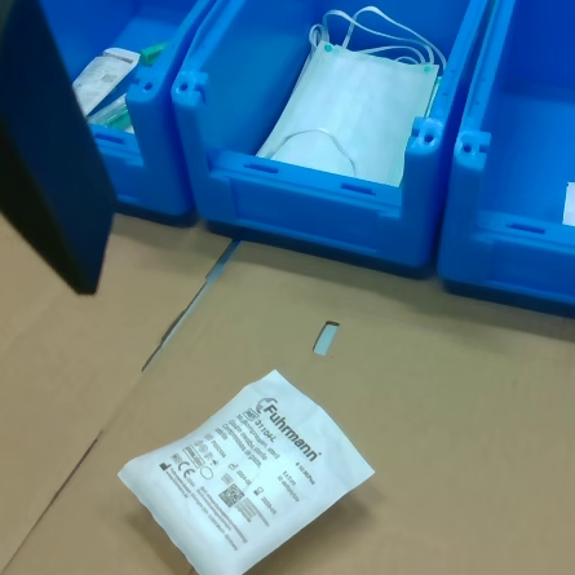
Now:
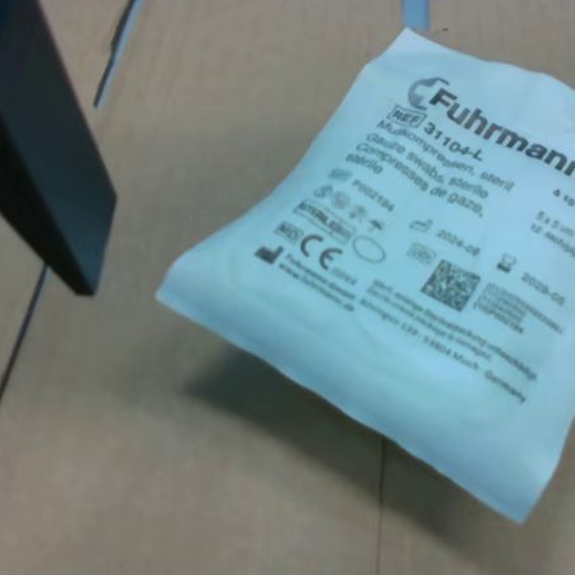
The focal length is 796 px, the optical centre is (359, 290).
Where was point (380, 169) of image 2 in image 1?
[226, 438]
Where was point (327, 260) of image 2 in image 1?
[187, 474]
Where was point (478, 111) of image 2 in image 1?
[283, 418]
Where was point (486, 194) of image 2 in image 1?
[266, 458]
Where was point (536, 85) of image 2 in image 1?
[314, 411]
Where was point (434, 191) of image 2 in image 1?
[246, 452]
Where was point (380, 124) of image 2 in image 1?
[238, 416]
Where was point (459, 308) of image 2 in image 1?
[229, 506]
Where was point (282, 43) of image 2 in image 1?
[244, 351]
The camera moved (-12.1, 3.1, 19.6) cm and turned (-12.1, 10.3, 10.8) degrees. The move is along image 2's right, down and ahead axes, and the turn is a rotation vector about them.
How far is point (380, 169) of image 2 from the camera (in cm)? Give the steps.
In image 1: (226, 438)
Lens distortion: small
Without the rotation = (226, 438) rotated by (12.1, -10.3, -10.8) degrees = (93, 308)
Shift in x = 93 - 380 = -287 px
Pixels from centre = 93 - 359 = -266 px
Depth = (focal length * move right - pixels from centre * move ahead) / shift = (796 * (-12.1) - (-266) * 19.6) / (-287) = (-9631.6 - (-5213.6)) / (-287) = -4418 / (-287) = 15.4 cm
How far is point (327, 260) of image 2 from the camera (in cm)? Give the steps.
In image 1: (187, 474)
Lens distortion: small
Without the rotation = (187, 474) rotated by (12.1, -10.3, -10.8) degrees = (61, 351)
Shift in x = 61 - 327 = -266 px
Pixels from centre = 61 - 359 = -298 px
Depth = (focal length * move right - pixels from centre * move ahead) / shift = (796 * (-12.1) - (-298) * 19.6) / (-266) = (-9631.6 - (-5840.8)) / (-266) = -3790.8 / (-266) = 14.3 cm
